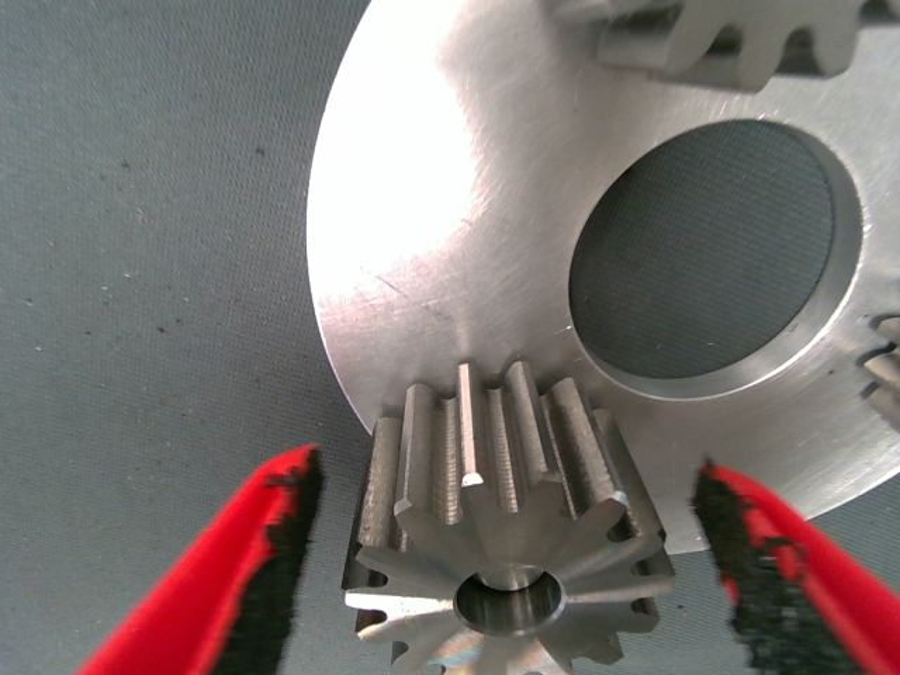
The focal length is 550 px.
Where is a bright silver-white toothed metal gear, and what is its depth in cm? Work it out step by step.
Position in the image: (508, 540)
Edge pixels: (357, 518), (657, 518)
Size in the image = 657 − 357 = 300 px
Physical size ≈ 4.4 cm
Depth = focal length × physical size / size in the image = 550 × 4.4 / 300 = 8.1 cm
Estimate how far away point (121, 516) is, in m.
0.127
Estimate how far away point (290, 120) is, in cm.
8.9
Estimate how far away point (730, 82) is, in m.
0.058
